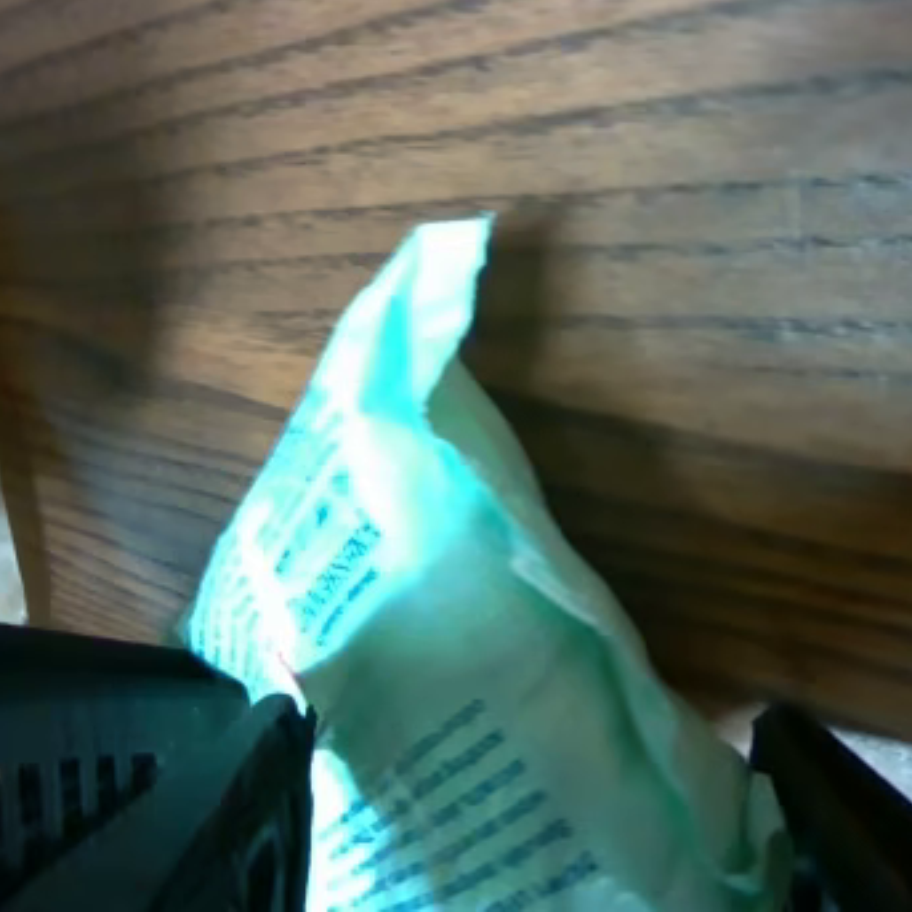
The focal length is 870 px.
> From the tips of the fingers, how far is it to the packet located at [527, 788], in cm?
About 1.0 centimetres.
